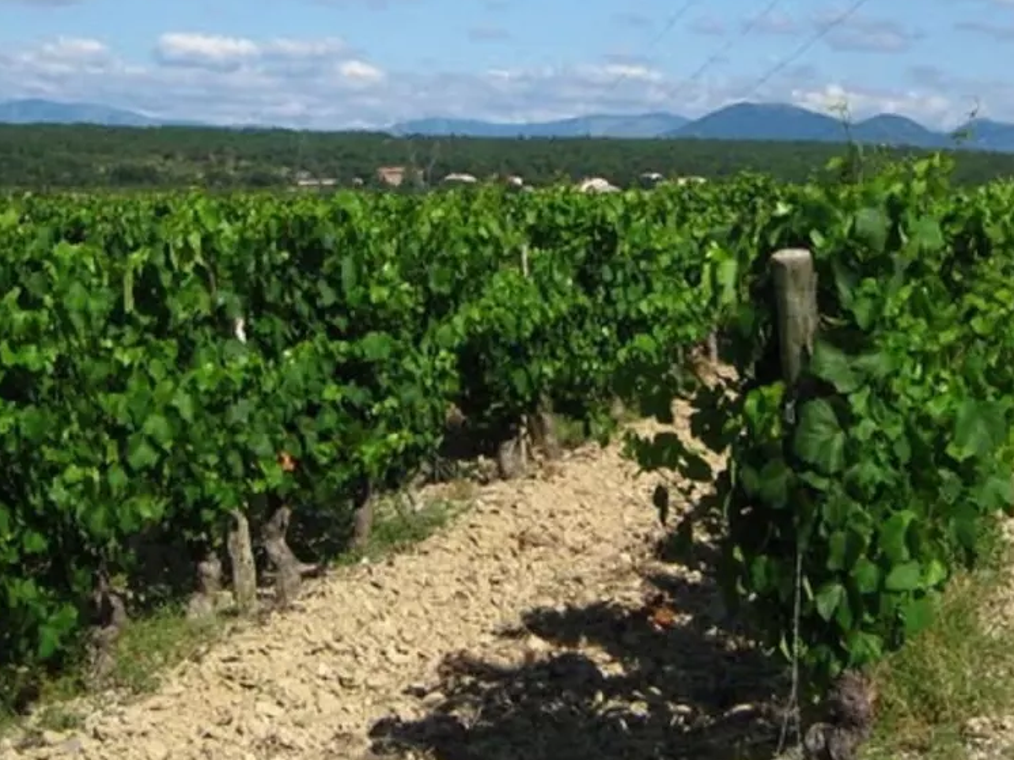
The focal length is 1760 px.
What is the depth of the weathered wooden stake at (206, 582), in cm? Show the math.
Edges: (214, 552), (197, 621)
Real span ≈ 35.2 cm
Apparent span = √((214 − 197)² + (621 − 552)²) = 71 px
Depth = focal length × real span / apparent span = 1760 × 35.2 / 71 = 872.6 cm
